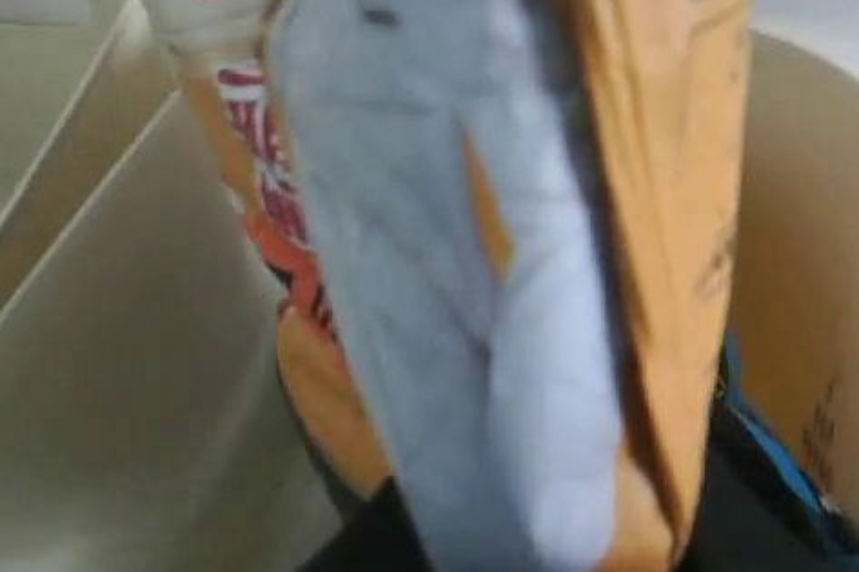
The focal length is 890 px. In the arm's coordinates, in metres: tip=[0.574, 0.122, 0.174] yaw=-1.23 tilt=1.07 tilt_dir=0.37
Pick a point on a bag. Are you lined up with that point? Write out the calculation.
Bag: pixel (514, 200)
Where the gripper would land, going straight down: (559, 470)
Gap right in the image ≈ -0.002 m
Gap up in the image ≈ -0.011 m (measured in the arm's xy plane; from this camera angle, the point appears above the landing spot)
Image right, in the arm's axes = (cos(yaw), sin(yaw)) = (cos(-1.23), sin(-1.23)) = (0.334, -0.942)
Image up, in the arm's axes = (-sin(yaw), cos(yaw)) = (0.942, 0.334)
Move = gap right × image right + gap up × image up = -0.002 × (0.334, -0.942) + (-0.011) × (0.942, 0.334) = (-0.011, -0.002) m
Goal = tip + move = (0.574, 0.122) + (-0.011, -0.002) = (0.563, 0.120) m
Distance to move = √((-0.011)² + (-0.002)²) = 0.011 m
Lined up (within 0.02 m)? 0.011 < 0.02, so yes
